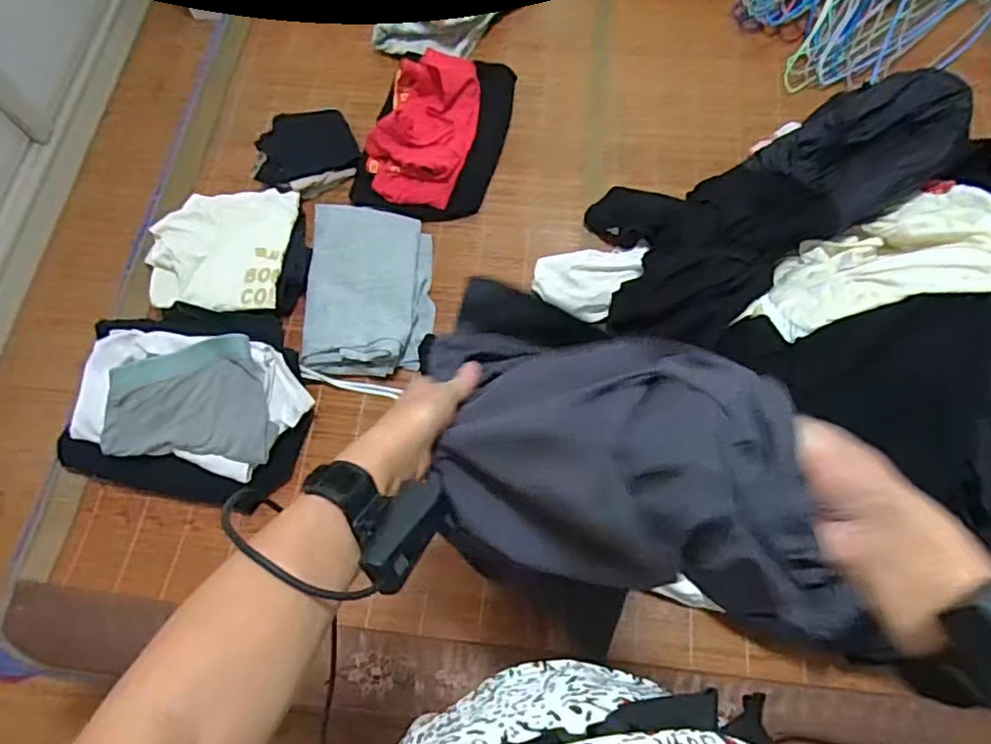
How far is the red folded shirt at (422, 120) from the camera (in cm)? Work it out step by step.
Opposite edges: (451, 55), (395, 204)
True size ≈ 26.4 cm
Size in the image = √((451 - 395)² + (204 - 55)²) = 159 px
Focal length ≈ 630 px
Depth = focal length × true size / size in the image = 630 × 26.4 / 159 = 104.6 cm
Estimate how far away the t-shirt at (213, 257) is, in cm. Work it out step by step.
Opposite edges: (147, 252), (286, 252)
True size ≈ 22.0 cm
Size in the image = 286 - 147 = 139 px
Depth = focal length × true size / size in the image = 630 × 22.0 / 139 = 99.7 cm
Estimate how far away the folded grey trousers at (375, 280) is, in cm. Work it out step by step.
Opposite edges: (368, 207), (368, 376)
True size ≈ 26.1 cm
Size in the image = 376 - 207 = 169 px
Depth = focal length × true size / size in the image = 630 × 26.1 / 169 = 97.3 cm
